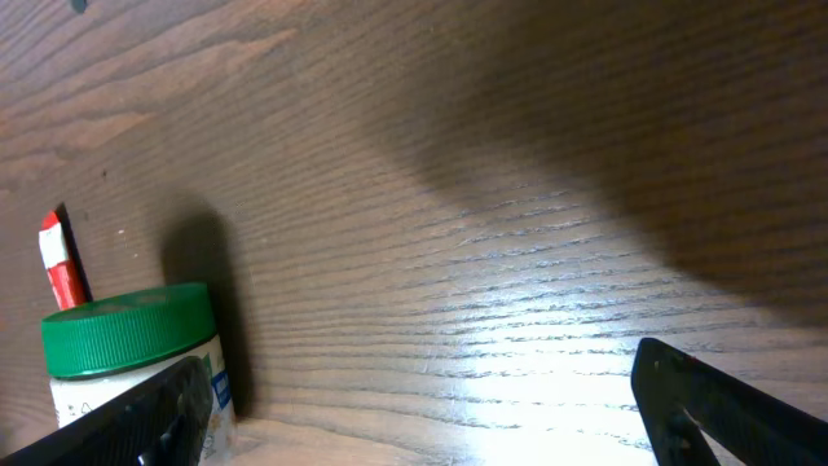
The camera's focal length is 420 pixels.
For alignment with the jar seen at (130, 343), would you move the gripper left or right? left
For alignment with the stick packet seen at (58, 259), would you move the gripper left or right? left
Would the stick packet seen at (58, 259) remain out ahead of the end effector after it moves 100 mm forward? yep
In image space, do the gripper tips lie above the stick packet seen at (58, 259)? nope
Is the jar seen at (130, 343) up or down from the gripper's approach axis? down
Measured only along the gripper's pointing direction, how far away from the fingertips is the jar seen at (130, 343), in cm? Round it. 6 cm
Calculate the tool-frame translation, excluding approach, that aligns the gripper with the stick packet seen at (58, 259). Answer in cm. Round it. 23 cm left; 6 cm down
